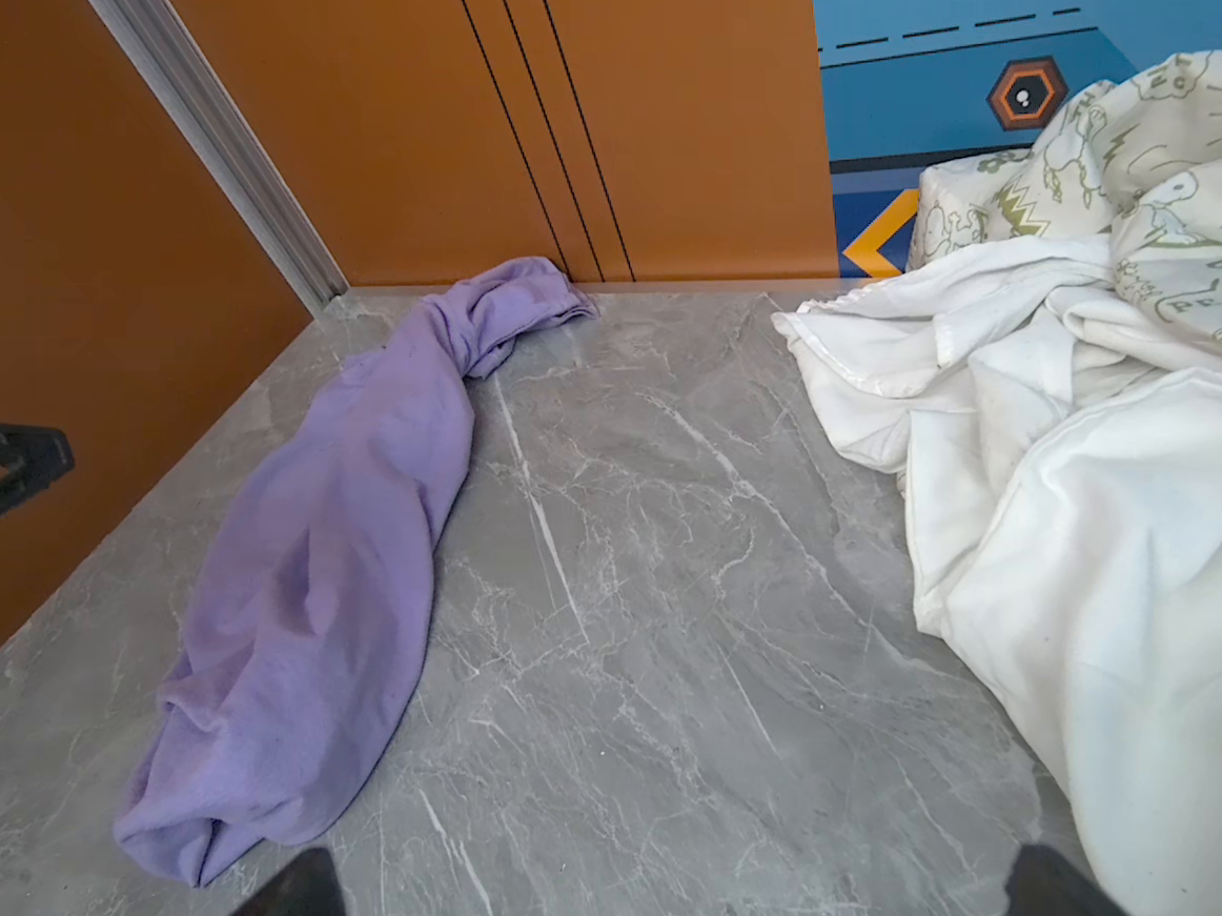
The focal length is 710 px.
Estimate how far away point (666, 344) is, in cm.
58.1
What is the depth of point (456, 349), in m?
0.595
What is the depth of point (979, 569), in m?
0.318
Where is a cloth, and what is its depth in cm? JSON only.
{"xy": [288, 688], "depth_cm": 37.1}
